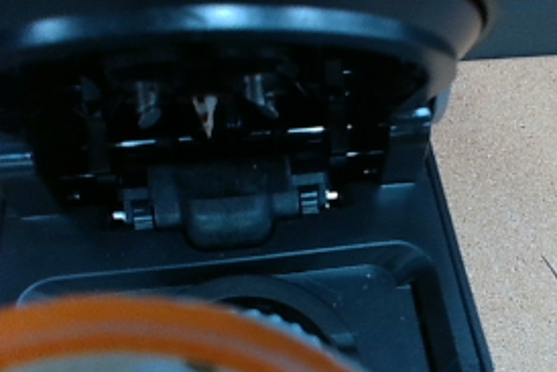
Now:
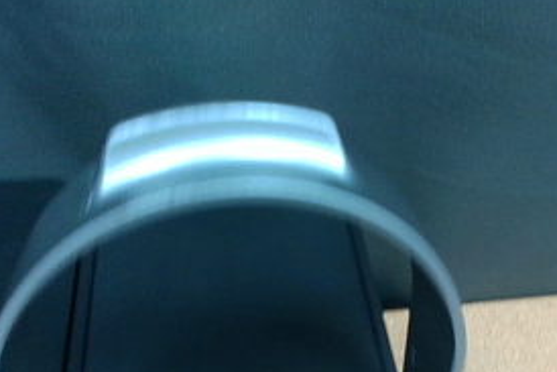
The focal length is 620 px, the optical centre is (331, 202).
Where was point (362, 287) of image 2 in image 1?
out of view
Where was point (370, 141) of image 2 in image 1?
out of view
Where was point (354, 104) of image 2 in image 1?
out of view
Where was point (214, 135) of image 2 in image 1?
out of view
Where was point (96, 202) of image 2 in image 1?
out of view
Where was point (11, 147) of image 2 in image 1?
out of view
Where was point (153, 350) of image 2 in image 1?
out of view
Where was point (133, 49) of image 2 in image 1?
out of view
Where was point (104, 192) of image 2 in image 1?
out of view
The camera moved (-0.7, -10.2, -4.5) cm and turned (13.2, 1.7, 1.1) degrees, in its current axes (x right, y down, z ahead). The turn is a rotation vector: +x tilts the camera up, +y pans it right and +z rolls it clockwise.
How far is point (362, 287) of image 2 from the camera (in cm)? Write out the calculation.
In image 1: out of view, so can't triangulate
Depth: about 26.0 cm
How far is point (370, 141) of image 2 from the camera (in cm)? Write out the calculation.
In image 1: out of view, so can't triangulate
Depth: about 44.8 cm
